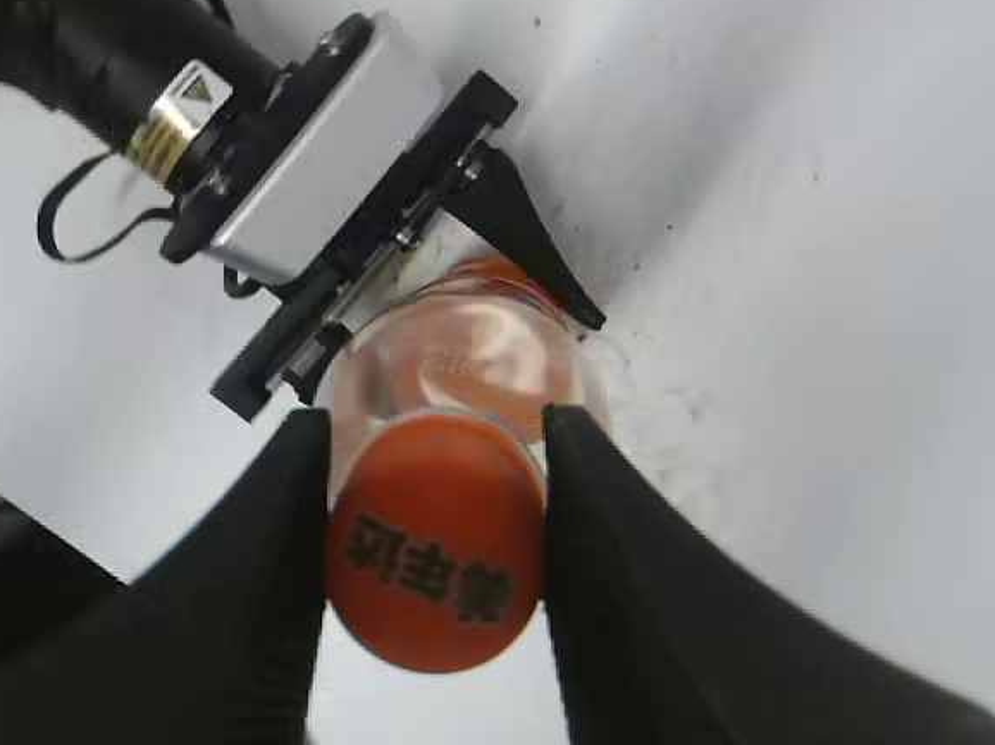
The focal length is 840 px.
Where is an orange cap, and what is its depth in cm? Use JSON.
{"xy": [434, 539], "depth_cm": 10.1}
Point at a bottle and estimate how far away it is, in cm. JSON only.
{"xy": [422, 608], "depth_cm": 10.1}
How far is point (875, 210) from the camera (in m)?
0.316
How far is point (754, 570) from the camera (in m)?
0.338
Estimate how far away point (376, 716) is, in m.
0.367
